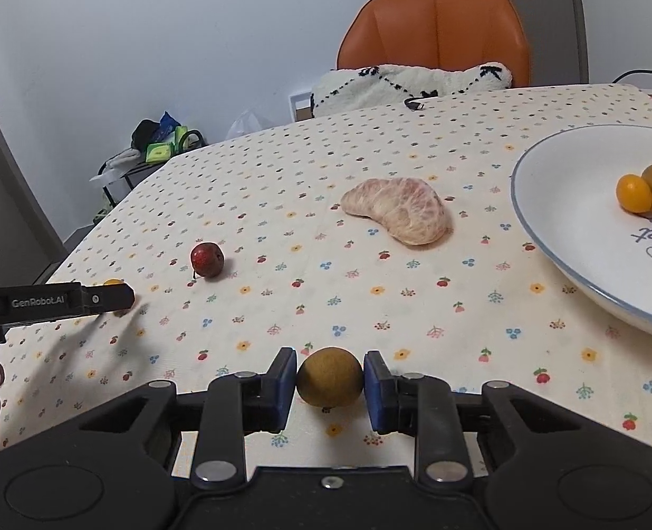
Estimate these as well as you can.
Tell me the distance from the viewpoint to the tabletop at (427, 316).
Roughly 19.6 cm.
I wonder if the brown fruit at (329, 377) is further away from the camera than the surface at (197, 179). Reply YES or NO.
NO.
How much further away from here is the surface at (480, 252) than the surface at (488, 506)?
Roughly 17.6 cm.
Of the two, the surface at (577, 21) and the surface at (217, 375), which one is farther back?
The surface at (577, 21).
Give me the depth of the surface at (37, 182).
Roughly 221.6 cm.
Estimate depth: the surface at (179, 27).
Roughly 154.8 cm.
